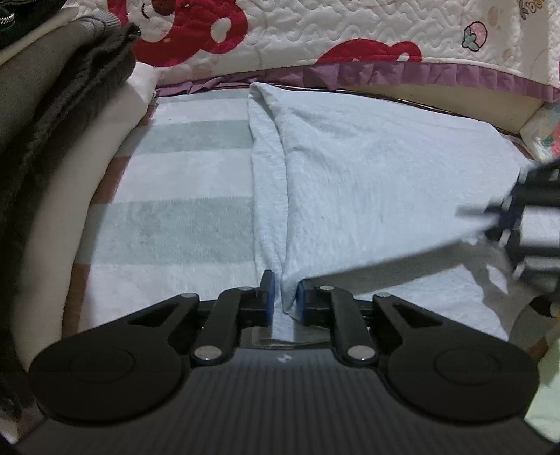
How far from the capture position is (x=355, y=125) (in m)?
0.285

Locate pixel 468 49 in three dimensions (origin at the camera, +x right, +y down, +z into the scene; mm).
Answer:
(348, -316, 315)

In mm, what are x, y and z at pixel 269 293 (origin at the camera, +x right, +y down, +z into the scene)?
(-6, 33, 109)

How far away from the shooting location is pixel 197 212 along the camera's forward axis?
0.203 meters

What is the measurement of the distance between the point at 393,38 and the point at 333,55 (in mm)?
111

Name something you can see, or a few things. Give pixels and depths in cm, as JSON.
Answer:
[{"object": "striped towel", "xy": [182, 209], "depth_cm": 20.3}, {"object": "quilt", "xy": [315, 31], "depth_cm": 31.8}, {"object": "pale blue garment", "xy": [368, 182], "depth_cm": 21.9}]

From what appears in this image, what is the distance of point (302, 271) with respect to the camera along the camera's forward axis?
0.159 metres

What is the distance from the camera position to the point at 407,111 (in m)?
0.365

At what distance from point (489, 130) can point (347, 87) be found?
32.4 centimetres

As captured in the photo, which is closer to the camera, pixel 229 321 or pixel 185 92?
pixel 229 321

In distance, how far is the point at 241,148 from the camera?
0.261 meters

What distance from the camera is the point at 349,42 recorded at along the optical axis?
0.334 metres

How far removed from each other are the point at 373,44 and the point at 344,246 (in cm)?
35.5

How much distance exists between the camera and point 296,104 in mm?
291

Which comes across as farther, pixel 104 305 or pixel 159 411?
pixel 104 305

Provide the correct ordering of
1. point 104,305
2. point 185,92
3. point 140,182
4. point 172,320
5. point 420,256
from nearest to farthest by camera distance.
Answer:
point 172,320
point 104,305
point 420,256
point 140,182
point 185,92

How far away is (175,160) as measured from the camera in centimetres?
24.1

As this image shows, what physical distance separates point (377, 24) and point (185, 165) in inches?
14.10
